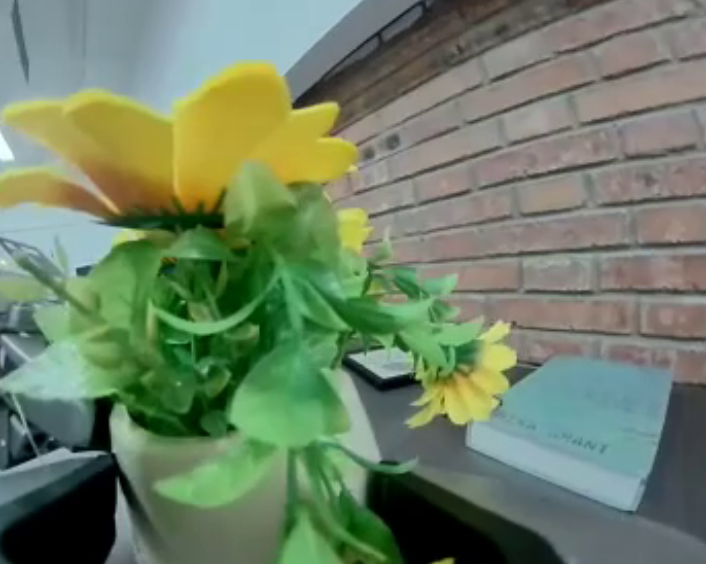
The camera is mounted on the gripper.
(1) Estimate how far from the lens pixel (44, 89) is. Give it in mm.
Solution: About 1727 mm from the camera.
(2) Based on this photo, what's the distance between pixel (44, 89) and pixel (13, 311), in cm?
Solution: About 351.2 cm, straight-line.
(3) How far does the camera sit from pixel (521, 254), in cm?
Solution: Around 52.4 cm.
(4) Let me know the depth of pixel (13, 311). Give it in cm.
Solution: Estimated at 11.4 cm.
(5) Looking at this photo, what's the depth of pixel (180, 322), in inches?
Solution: Depth: 2.3 in.
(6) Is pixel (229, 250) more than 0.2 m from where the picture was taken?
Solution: No.
